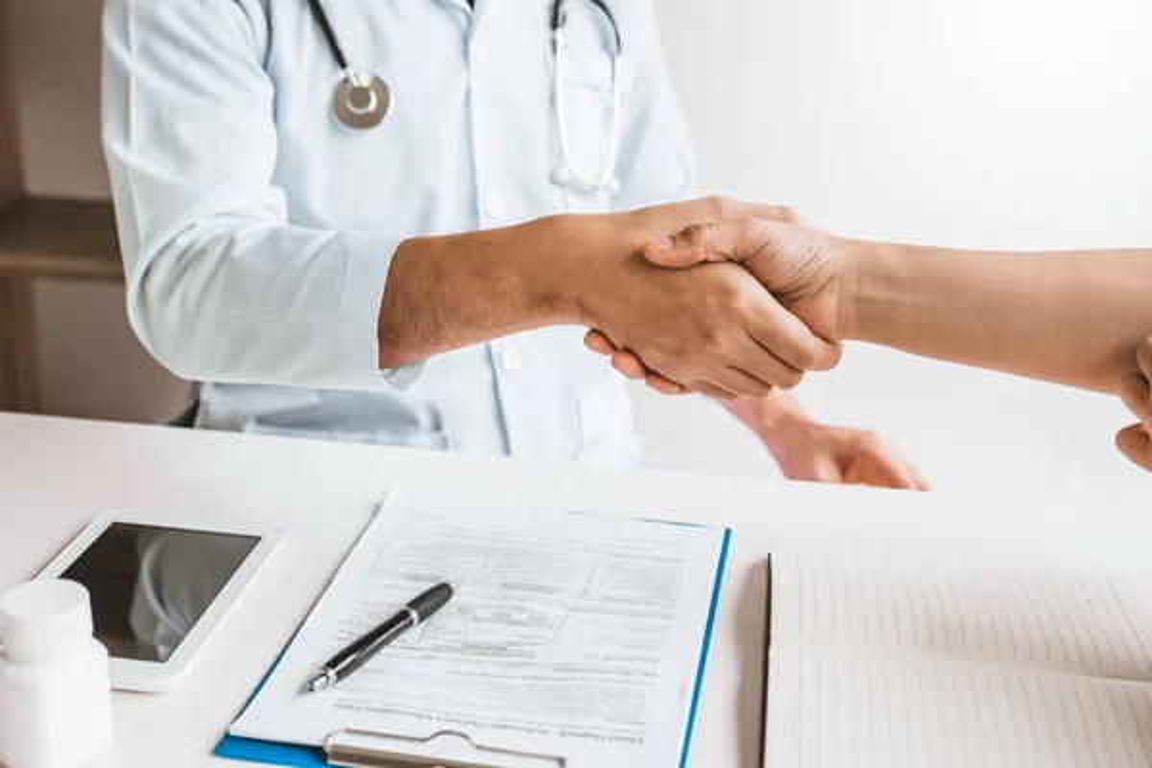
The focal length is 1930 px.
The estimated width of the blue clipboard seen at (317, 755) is 20.3 cm.
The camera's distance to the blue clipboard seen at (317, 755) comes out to 95.0 cm.
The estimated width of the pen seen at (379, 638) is 1.0 cm.
